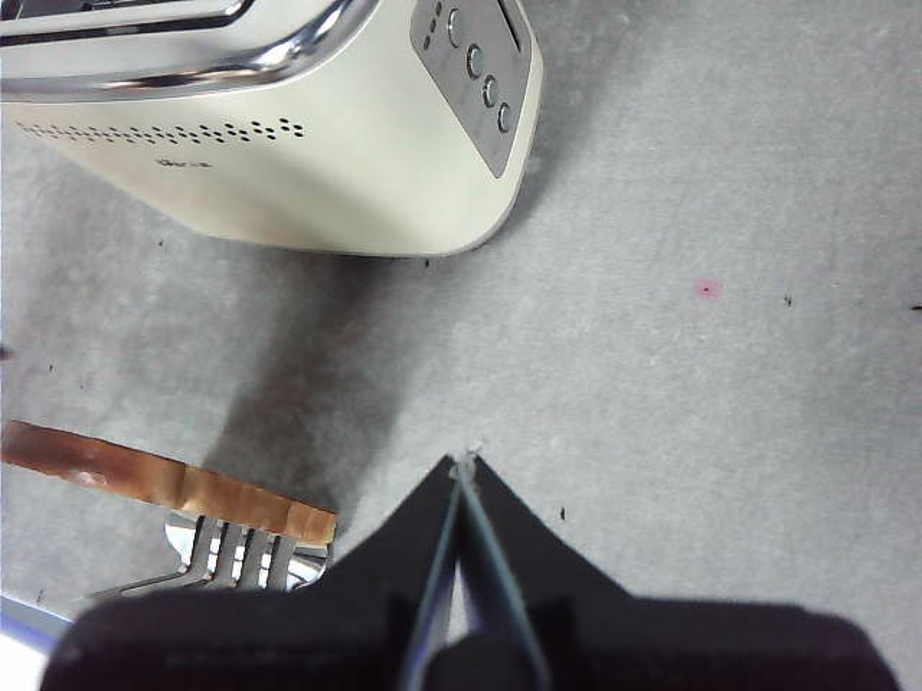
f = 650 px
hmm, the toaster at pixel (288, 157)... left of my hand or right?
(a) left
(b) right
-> a
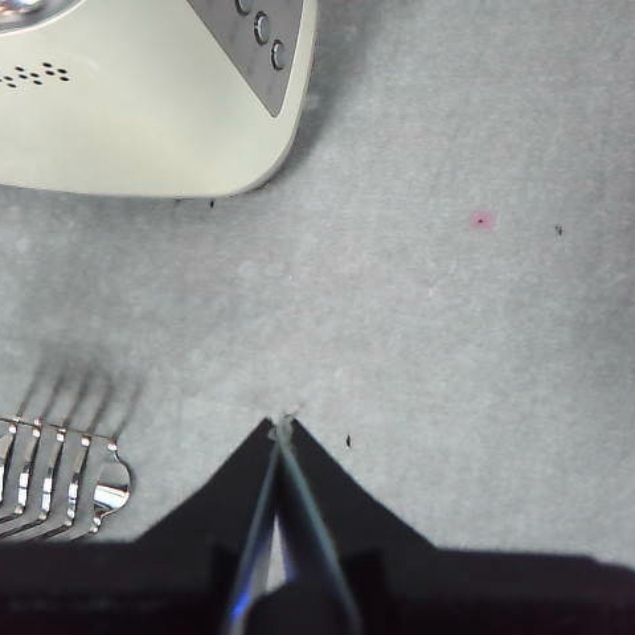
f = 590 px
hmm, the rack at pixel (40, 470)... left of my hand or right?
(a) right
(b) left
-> b
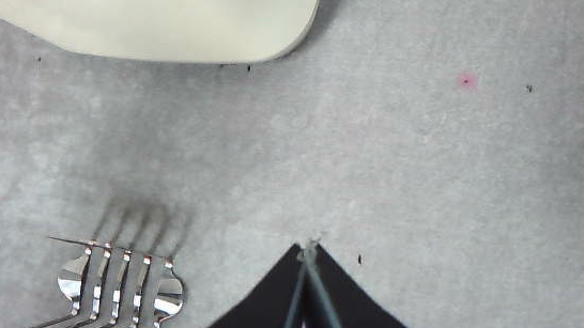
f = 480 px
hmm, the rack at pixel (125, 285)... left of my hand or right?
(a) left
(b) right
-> a
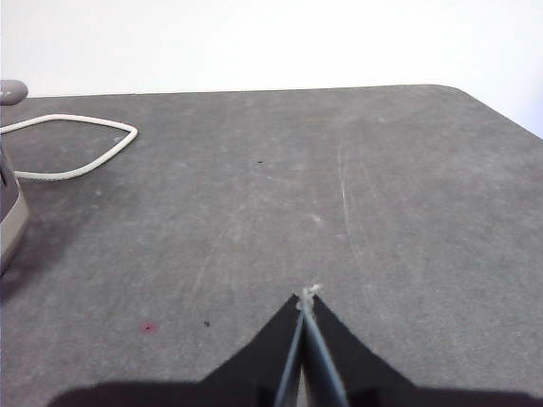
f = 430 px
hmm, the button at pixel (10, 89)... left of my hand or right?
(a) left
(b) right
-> a
